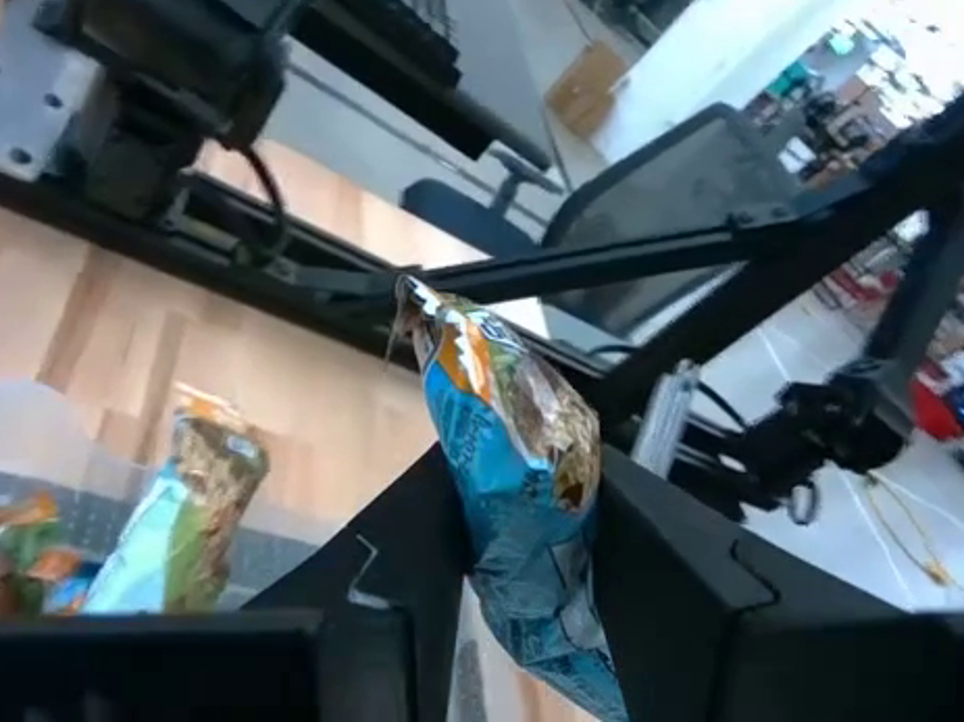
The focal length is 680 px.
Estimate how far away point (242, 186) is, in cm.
43.5
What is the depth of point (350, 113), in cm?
232.1
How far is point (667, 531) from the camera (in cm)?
7.3
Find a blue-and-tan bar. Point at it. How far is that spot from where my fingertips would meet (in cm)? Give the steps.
Where the fingertips would meet: pixel (524, 471), depth ≈ 11.0 cm
Blue-and-tan bar: pixel (509, 479), depth ≈ 8.3 cm
Forward = object depth - fingertip depth = 8.3 - 11.0 = -2.7 cm
Right of the fingertips ≈ -0.4 cm
Down from the fingertips ≈ -0.4 cm
Total distance = sqrt(forward^2 + right^2 + down^2) = sqrt((-2.7)^2 + (-0.4)^2 + (-0.4)^2) = 2.8 cm
